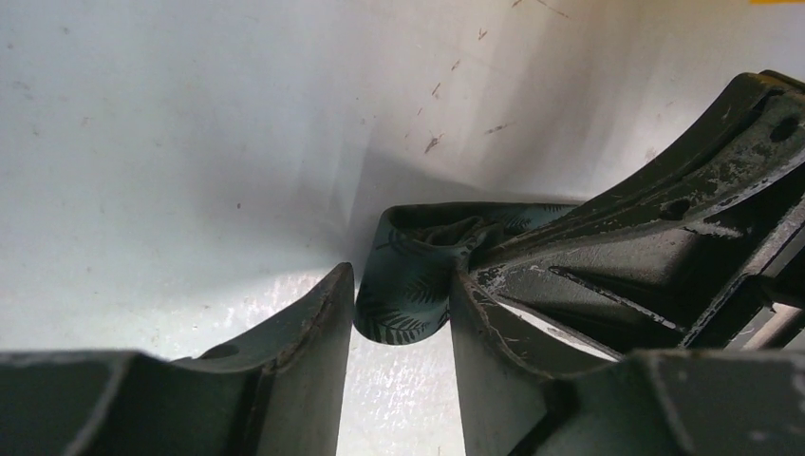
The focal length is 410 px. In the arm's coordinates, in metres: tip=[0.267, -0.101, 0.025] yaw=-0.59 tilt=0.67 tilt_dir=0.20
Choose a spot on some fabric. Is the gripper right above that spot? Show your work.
Fabric: pixel (431, 235)
Going straight down, the gripper lands at: (398, 277)
Error right in the image ~ 0.017 m
Error up in the image ~ 0.011 m
Image right, in the arm's axes = (cos(yaw), sin(yaw)) = (cos(-0.59), sin(-0.59)) = (0.831, -0.556)
Image up, in the arm's axes = (-sin(yaw), cos(yaw)) = (0.556, 0.831)
Move = error right * image right + error up * image up = 0.017 * (0.831, -0.556) + 0.011 * (0.556, 0.831) = (0.020, 0.000) m
New position = tip + move = (0.267, -0.101) + (0.020, 0.000) = (0.287, -0.101) m
Length of the move = sqrt(0.020**2 + 0.000**2) = 0.02000 m
Lined up (within 0.02 m)? 0.02000 >= 0.02, so no
